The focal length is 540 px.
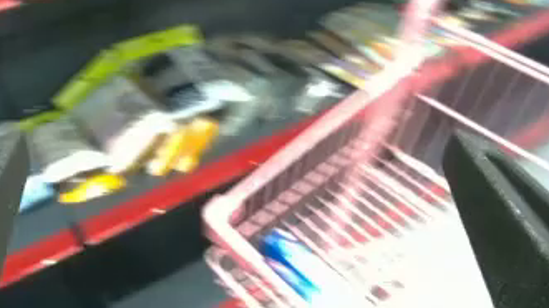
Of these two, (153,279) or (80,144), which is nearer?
(80,144)

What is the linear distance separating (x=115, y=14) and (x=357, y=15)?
0.559 metres

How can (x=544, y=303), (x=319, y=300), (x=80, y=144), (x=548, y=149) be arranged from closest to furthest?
(x=544, y=303), (x=319, y=300), (x=80, y=144), (x=548, y=149)

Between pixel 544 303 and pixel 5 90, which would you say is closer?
pixel 544 303

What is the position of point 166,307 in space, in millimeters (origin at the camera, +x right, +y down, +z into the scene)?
(-238, 335, 1149)

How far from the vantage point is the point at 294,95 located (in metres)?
1.042

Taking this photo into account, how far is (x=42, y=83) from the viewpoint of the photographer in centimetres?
97.1

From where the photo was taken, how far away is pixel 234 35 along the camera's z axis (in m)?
1.181

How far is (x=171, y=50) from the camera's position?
100.5cm

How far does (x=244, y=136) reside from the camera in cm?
98.8

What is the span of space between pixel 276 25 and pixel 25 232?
0.734 meters

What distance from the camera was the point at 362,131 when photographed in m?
0.840

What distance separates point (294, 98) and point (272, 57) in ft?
0.405

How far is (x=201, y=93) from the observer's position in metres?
0.917

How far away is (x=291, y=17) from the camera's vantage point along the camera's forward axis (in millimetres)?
1279

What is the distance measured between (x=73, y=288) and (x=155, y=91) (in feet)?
1.606

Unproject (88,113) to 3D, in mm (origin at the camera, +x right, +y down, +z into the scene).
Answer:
(-345, -75, 963)

